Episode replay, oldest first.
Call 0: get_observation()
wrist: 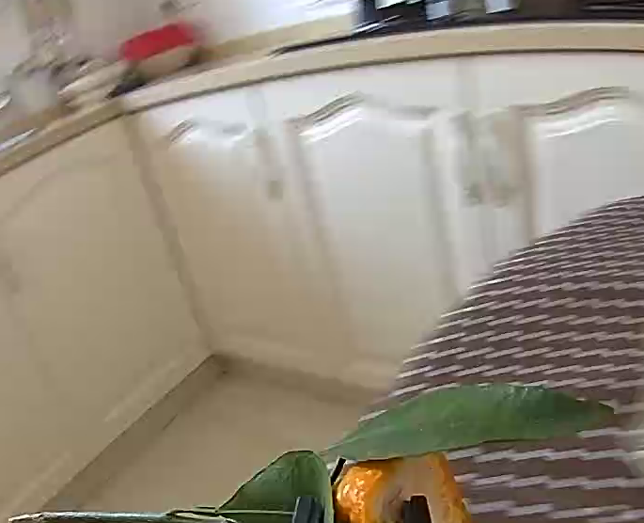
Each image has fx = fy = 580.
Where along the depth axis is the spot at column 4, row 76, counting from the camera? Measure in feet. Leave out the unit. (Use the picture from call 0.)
5.1
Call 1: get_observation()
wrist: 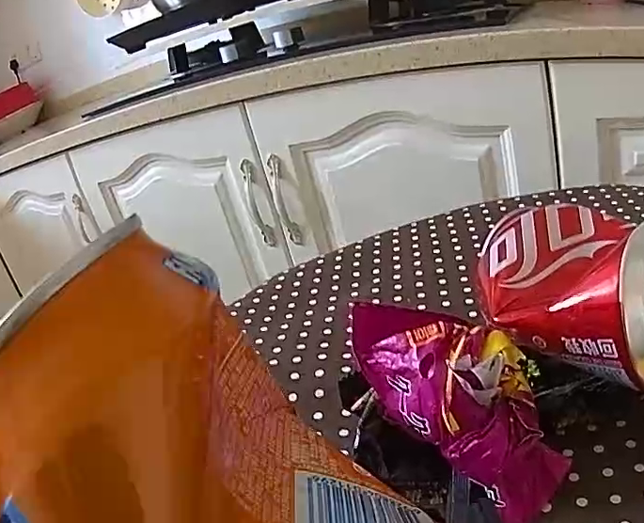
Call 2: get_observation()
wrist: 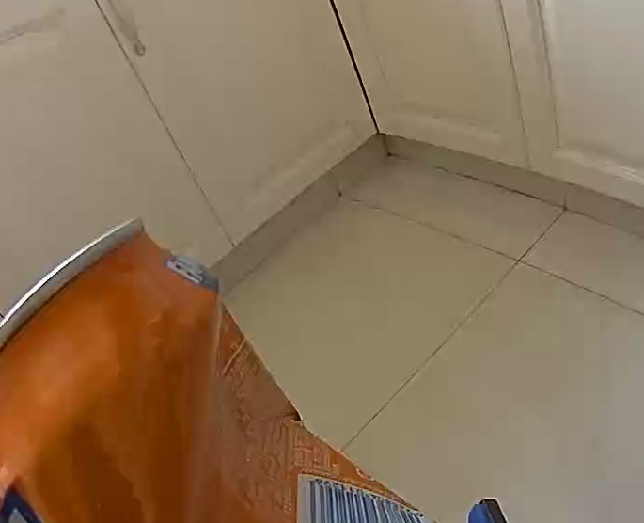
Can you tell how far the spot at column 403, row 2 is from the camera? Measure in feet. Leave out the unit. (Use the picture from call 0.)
3.4
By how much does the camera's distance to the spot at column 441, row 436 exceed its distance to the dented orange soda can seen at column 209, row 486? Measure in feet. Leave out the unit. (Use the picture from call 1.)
0.3
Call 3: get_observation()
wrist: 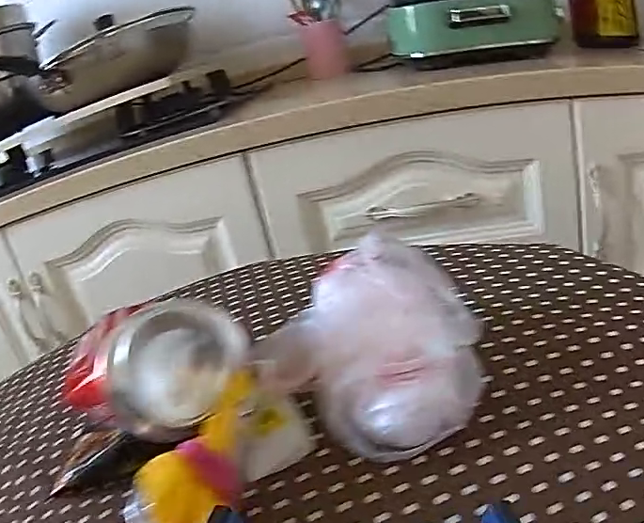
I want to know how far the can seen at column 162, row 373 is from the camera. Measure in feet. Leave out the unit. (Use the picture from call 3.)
0.8
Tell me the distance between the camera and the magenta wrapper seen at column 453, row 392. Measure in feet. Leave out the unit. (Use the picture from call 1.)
0.6
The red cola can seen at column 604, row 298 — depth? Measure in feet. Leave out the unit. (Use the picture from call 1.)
0.5
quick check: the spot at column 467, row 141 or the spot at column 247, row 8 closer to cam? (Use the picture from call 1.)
spot at column 467, row 141
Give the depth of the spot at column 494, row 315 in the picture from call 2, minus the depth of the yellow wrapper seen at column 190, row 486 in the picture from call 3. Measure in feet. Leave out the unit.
2.5
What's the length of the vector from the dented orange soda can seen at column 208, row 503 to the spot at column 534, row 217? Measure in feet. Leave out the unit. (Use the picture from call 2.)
3.7
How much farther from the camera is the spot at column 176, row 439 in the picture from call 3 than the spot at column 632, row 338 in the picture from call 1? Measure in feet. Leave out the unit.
0.3
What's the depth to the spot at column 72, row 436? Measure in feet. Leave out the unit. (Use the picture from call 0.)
4.0
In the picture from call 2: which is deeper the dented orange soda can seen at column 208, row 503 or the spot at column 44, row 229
spot at column 44, row 229
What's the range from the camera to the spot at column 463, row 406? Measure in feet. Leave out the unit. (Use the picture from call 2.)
2.8
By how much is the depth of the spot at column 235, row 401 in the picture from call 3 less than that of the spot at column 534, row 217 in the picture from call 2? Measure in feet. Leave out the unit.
2.8
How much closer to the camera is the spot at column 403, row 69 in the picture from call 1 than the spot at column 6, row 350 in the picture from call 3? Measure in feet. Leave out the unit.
0.8
